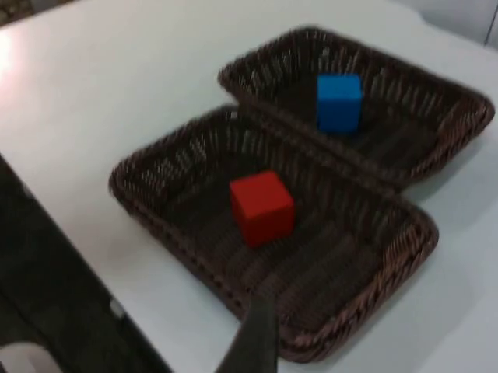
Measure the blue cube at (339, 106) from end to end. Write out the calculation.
Real span ≈ 7.0 cm
Opposite edges: (339, 74), (339, 133)
Apparent span = 133 - 74 = 59 px
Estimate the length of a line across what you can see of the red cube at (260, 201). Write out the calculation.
Real span ≈ 6.8 cm
Opposite edges: (251, 175), (275, 238)
Apparent span = sqrt((275 - 251)^2 + (238 - 175)^2) = 67 px
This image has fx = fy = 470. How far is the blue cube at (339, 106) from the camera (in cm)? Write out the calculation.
Depth = focal length * real span / apparent span = 470 * 7.0 / 59 = 55.8 cm
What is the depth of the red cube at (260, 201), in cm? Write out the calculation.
Depth = focal length * real span / apparent span = 470 * 6.8 / 67 = 47.7 cm
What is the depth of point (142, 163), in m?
0.509
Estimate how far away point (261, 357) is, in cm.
8.3
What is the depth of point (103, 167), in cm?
58.3
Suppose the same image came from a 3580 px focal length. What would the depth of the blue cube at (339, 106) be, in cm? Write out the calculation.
Depth = focal length * real span / apparent span = 3580 * 7.0 / 59 = 424.7 cm
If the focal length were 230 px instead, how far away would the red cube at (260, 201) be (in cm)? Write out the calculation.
Depth = focal length * real span / apparent span = 230 * 6.8 / 67 = 23.3 cm
